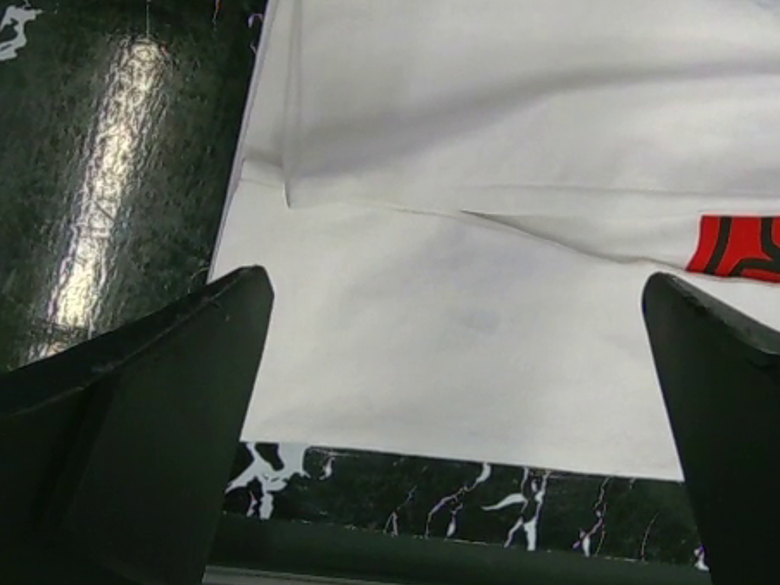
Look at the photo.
In gripper-forward terms, how far away is the white cloth located at (x=468, y=68) from the tips, in mm? Return JSON.
=> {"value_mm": 147}
